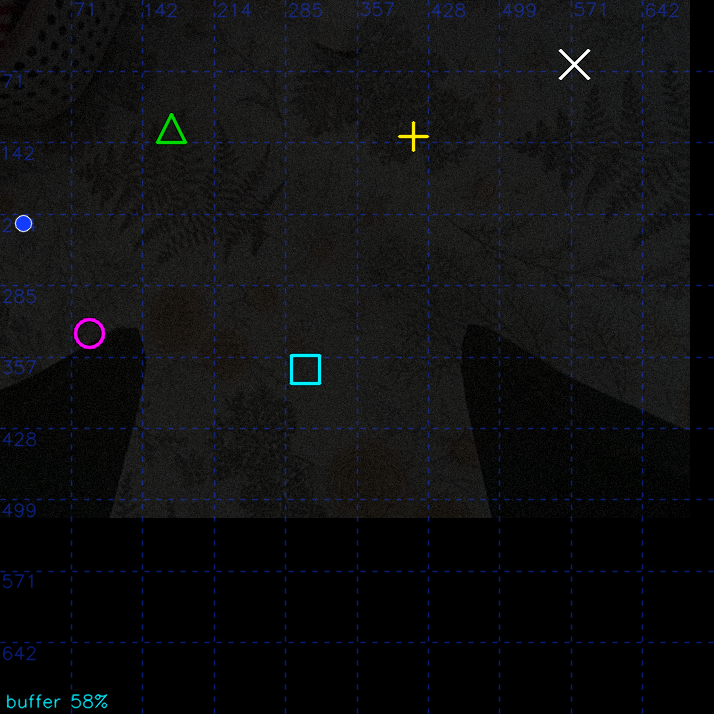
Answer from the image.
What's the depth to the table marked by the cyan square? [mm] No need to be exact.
350 millimeters
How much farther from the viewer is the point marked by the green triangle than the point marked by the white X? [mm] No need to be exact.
67 millimeters
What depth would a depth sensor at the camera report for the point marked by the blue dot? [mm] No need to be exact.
437 millimeters
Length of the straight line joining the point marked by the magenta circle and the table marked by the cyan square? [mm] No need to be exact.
147 millimeters
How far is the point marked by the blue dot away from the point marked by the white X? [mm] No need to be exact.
367 millimeters
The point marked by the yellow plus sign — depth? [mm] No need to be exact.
370 millimeters
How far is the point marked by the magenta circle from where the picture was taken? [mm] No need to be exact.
396 millimeters
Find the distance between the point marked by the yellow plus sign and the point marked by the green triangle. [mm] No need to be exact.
164 millimeters
